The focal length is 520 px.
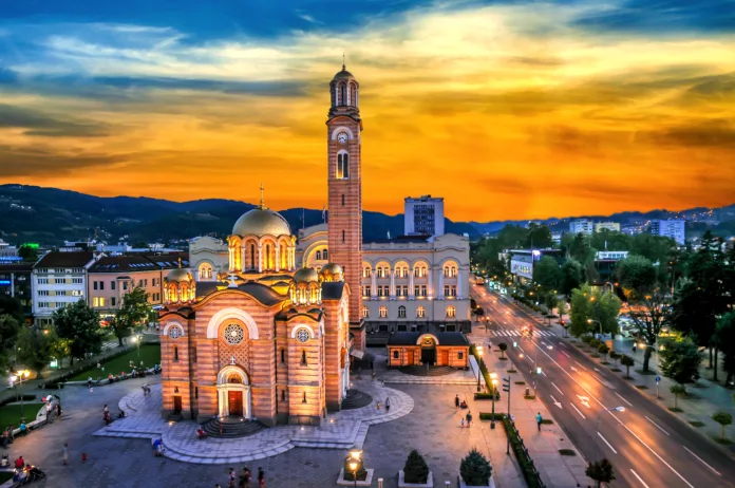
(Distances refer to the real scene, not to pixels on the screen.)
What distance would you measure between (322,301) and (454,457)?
1688cm

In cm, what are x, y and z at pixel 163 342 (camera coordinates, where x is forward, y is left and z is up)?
(4194, 1662, -803)

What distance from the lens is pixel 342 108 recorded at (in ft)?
194

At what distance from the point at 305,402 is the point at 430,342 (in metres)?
21.1

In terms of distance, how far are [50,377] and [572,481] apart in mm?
52545

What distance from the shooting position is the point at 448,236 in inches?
2933

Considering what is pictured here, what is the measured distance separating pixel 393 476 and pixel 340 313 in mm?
17001

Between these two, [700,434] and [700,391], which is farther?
[700,391]

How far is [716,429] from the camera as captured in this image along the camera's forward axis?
126 ft

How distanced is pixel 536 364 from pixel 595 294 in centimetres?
1415

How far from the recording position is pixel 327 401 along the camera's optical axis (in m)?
44.0

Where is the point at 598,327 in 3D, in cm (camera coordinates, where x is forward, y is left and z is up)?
(6688, -2993, -1089)

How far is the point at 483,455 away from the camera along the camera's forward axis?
3269 cm

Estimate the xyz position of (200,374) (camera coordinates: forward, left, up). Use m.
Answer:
(40.62, 13.19, -10.28)

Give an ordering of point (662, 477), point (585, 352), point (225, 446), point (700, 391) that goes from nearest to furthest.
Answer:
point (662, 477)
point (225, 446)
point (700, 391)
point (585, 352)

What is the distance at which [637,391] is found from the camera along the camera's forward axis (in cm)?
4822

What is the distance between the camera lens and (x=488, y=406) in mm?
44844

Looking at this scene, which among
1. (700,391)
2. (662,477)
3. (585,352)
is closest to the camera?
(662,477)

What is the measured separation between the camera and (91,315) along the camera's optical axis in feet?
198

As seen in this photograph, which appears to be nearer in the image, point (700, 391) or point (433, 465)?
point (433, 465)

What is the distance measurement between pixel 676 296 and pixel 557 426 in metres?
24.6

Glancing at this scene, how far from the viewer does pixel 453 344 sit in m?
57.0
